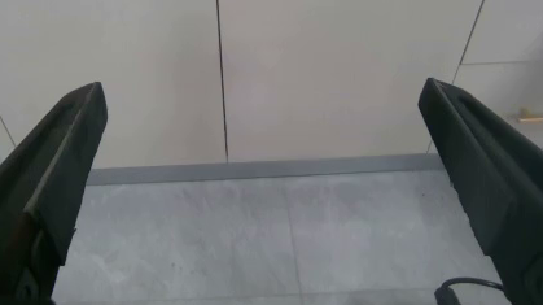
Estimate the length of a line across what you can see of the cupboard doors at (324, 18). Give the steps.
Real size ≈ 41.0 cm
Edges: (220, 18), (473, 18)
Size in pixels = 473 - 220 = 253 px
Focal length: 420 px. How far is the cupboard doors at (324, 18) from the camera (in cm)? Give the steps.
Distance from the camera = focal length × real size / size in pixels = 420 × 41.0 / 253 = 68.1 cm
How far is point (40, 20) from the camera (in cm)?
65.2
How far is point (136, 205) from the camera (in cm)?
95.5
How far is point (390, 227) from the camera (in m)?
0.888
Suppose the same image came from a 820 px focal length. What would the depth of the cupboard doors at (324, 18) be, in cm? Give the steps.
Distance from the camera = focal length × real size / size in pixels = 820 × 41.0 / 253 = 132.9 cm
